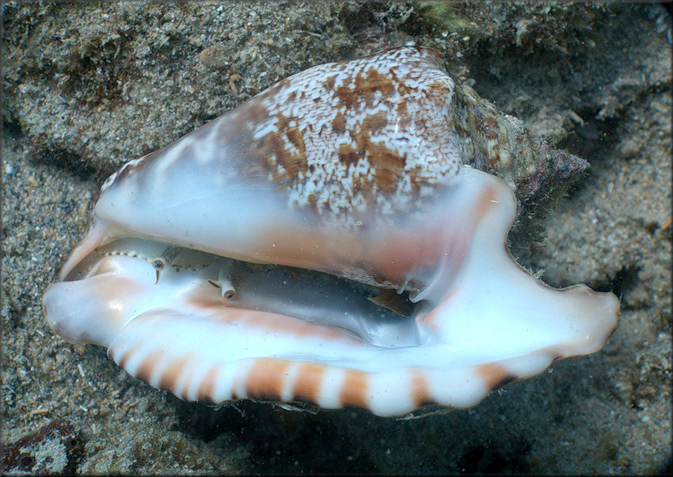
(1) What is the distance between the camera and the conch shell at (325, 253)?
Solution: 20.9 centimeters.
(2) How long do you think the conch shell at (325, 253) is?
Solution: 22.5 centimeters.
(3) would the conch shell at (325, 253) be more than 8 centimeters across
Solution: Yes.
